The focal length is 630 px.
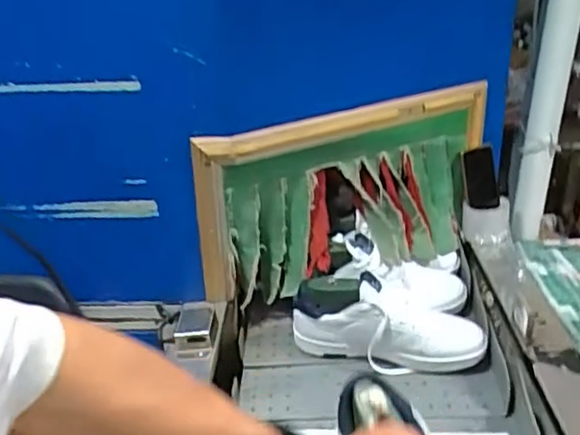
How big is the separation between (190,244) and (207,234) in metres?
0.042

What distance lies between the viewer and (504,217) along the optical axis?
117.5cm

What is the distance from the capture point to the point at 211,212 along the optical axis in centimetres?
95.5

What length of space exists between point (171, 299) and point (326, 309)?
0.275m

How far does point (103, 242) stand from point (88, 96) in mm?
246

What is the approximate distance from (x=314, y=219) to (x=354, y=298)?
0.182m

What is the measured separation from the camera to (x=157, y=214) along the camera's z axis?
97.6 cm

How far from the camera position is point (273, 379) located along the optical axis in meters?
0.958

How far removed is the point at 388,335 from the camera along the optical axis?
0.919 m

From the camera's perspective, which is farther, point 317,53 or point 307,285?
point 307,285

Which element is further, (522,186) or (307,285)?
(522,186)

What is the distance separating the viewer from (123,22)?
0.743 m

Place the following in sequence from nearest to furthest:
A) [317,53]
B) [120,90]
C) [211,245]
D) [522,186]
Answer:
[317,53], [120,90], [211,245], [522,186]

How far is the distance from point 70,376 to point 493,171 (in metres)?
0.956

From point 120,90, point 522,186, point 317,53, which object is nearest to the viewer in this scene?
point 317,53

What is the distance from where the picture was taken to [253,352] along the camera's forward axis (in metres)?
0.988

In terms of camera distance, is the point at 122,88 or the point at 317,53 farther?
the point at 122,88

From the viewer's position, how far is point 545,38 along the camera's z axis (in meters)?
1.238

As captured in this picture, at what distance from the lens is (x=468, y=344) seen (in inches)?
36.77

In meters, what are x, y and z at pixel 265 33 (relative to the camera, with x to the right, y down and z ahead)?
(-0.026, -0.193, 0.656)

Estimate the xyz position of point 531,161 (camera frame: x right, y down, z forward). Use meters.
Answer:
(0.498, -0.116, 1.294)

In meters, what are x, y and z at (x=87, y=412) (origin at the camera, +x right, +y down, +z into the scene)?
(-0.114, 0.110, 0.350)

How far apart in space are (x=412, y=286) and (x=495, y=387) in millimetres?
198
